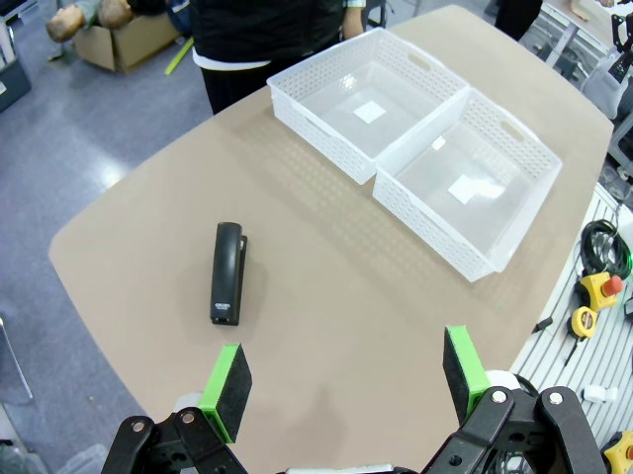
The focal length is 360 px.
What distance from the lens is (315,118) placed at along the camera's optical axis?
18.89 inches

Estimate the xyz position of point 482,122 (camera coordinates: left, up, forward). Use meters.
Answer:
(-0.299, 0.218, 0.582)

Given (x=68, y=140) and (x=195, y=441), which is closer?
(x=195, y=441)

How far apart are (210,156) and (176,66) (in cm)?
182.6

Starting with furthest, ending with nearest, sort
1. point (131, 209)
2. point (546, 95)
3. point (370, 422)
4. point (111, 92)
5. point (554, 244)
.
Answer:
point (111, 92) > point (546, 95) > point (554, 244) > point (131, 209) > point (370, 422)

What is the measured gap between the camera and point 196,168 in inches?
20.12

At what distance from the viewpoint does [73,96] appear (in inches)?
70.12

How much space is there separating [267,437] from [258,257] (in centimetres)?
22.6

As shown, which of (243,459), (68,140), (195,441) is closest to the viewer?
(195,441)

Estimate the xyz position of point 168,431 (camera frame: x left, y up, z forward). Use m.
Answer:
(0.044, -0.056, 0.089)

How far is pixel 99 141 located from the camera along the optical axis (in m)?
1.635

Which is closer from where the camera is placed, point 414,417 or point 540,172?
point 414,417

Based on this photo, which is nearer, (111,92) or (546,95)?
(546,95)

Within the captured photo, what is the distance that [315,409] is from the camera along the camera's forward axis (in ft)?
1.271

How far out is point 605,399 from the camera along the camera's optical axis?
1.639 feet

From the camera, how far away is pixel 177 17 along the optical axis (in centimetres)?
179.6

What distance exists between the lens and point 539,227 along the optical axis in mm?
534

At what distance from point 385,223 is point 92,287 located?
1.369 feet

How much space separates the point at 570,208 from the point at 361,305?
0.463 meters

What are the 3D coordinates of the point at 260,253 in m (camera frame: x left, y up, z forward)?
(0.074, -0.014, 0.464)

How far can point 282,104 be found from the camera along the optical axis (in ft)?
1.691

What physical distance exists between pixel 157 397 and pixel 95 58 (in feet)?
7.703

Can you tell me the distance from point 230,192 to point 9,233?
1701mm
